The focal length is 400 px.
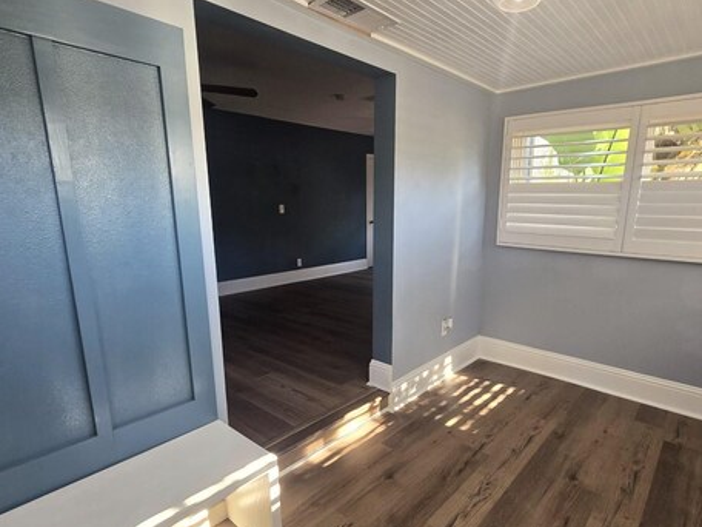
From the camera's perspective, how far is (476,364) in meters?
3.28

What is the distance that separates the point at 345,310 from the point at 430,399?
6.32ft

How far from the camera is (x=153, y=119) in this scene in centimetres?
148

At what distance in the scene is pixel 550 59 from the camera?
93.4 inches

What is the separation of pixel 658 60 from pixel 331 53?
77.1 inches

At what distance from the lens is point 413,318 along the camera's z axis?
2.68m

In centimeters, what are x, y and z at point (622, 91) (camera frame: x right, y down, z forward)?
(175, -109, 250)

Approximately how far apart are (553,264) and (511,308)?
0.50 meters

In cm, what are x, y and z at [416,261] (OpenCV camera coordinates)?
(45, -1, 264)

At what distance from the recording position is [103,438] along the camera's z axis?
1425 millimetres

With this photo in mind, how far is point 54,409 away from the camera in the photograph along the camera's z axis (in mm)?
1331

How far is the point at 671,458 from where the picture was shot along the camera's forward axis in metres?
1.99

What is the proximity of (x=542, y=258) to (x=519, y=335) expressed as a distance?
26.1 inches

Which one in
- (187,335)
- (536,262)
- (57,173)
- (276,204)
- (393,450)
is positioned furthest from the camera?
(276,204)

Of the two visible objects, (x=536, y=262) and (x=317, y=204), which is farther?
(x=317, y=204)

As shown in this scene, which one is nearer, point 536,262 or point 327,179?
point 536,262

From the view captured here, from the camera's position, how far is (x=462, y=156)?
9.55 ft

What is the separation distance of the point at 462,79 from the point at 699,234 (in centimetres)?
180

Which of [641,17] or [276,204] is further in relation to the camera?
[276,204]

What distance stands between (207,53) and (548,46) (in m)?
2.39

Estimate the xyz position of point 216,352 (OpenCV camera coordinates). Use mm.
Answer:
(-566, 385, 1728)

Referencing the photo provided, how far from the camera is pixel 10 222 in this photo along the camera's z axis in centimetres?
122

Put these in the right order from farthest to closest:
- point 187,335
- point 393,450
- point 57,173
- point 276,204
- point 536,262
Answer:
point 276,204 > point 536,262 > point 393,450 > point 187,335 > point 57,173
